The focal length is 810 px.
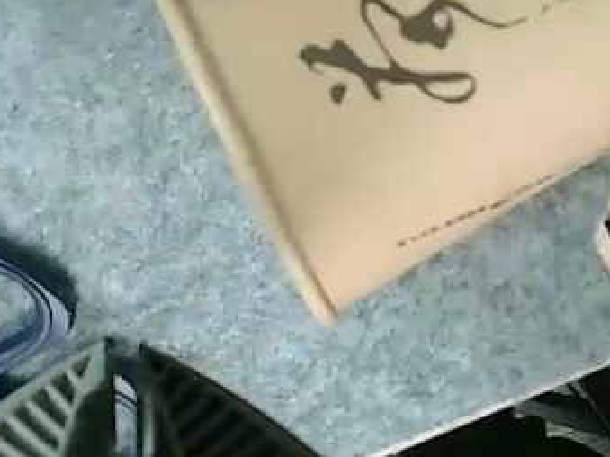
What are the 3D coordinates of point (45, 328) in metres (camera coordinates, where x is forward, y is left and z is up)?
(0.195, 0.064, -0.025)

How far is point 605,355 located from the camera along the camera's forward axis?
0.749 feet

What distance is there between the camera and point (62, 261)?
202 mm

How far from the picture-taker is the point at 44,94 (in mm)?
184

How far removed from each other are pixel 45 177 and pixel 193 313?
5.2 cm

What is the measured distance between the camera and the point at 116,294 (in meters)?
0.208

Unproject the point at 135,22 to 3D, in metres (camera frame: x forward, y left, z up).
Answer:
(0.180, 0.038, 0.046)

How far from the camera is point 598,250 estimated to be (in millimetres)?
215

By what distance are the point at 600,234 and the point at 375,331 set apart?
0.197 feet

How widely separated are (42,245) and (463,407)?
0.403 ft

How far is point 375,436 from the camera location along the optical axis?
0.233 metres

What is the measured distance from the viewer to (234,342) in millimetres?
217

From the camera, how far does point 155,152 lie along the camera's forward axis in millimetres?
193

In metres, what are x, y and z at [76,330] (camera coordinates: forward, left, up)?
(0.211, 0.061, -0.027)

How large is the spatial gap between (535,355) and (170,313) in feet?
0.323

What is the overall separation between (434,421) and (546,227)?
0.063 metres

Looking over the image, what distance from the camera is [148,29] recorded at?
0.594 feet

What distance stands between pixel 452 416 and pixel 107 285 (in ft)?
0.337
